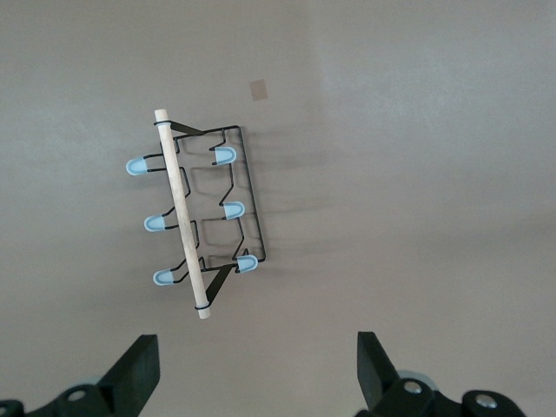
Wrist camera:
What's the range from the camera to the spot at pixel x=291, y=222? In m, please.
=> 0.563 metres
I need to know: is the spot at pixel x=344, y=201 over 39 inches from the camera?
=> no
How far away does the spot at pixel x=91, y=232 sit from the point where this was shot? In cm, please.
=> 57.5 centimetres
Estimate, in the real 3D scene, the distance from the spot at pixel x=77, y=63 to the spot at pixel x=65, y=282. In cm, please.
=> 37.0 centimetres
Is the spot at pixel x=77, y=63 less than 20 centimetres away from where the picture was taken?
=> no
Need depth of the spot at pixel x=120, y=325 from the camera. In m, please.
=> 0.599 metres
